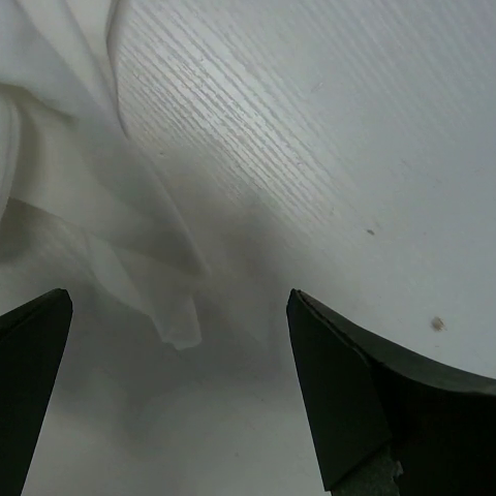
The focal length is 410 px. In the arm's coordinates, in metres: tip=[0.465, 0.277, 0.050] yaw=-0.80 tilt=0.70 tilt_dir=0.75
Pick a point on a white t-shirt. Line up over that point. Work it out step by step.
White t-shirt: at (175, 326)
Spot straight below the gripper: (180, 281)
Error right in the picture ≈ -0.003 m
Error up in the picture ≈ -0.021 m
Picture right, in the arm's axes = (cos(yaw), sin(yaw)) = (cos(-0.80), sin(-0.80)) = (0.697, -0.717)
Picture up, in the arm's axes = (-sin(yaw), cos(yaw)) = (0.717, 0.697)
Move = error right · picture right + error up · picture up = -0.003 · (0.697, -0.717) + (-0.021) · (0.717, 0.697) = (-0.017, -0.012) m
Goal = tip + move = (0.465, 0.277) + (-0.017, -0.012) = (0.448, 0.265) m
Length of the move = √((-0.017)² + (-0.012)²) = 0.021 m
Lined up before the move (within 0.02 m)? 0.021 ≥ 0.02, so no
